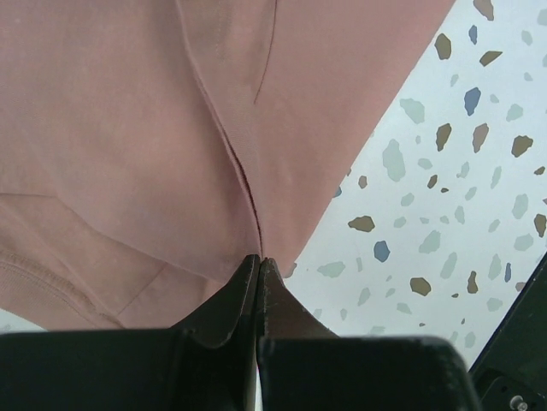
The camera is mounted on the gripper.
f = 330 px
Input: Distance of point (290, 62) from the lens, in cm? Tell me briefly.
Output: In camera coordinates, point (290, 62) has a depth of 19.0 centimetres.
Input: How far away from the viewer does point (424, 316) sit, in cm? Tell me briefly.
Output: Point (424, 316) lies at roughly 25.3 centimetres from the camera.
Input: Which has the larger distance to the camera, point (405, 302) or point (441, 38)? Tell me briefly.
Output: When point (405, 302) and point (441, 38) are compared by camera distance, the farther is point (405, 302).
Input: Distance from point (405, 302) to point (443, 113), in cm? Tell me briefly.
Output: Taking depth into account, point (443, 113) and point (405, 302) are 13.7 centimetres apart.
